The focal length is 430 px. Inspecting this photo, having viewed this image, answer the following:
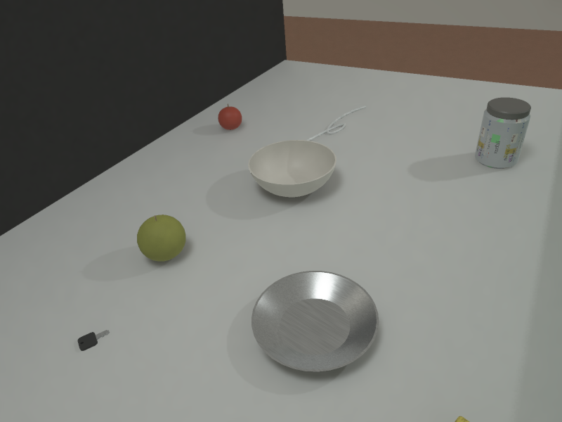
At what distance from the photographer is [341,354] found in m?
0.553

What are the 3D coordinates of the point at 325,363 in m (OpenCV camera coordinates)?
(0.055, 0.189, 0.538)

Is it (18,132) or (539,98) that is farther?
(539,98)

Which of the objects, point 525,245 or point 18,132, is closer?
point 525,245

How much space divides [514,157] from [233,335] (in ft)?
2.169

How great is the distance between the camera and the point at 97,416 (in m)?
0.523

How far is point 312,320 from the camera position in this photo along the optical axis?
23.99 inches

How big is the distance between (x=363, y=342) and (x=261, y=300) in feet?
0.505

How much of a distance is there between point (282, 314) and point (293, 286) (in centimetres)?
4.8

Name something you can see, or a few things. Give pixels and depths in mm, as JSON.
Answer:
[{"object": "jar", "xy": [502, 132], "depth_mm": 840}, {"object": "plate", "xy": [315, 321], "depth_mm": 608}, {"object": "key", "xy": [90, 340], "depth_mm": 612}]

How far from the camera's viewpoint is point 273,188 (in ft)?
2.668

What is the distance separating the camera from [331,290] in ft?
2.108

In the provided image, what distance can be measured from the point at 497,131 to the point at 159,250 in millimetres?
670

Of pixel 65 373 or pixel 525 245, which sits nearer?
pixel 65 373

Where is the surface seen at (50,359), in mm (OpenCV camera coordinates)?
(-316, 203, 595)

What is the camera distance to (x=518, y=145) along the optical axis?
2.808ft

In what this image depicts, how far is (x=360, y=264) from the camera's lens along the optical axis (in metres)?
0.698

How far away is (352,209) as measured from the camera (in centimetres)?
81.6
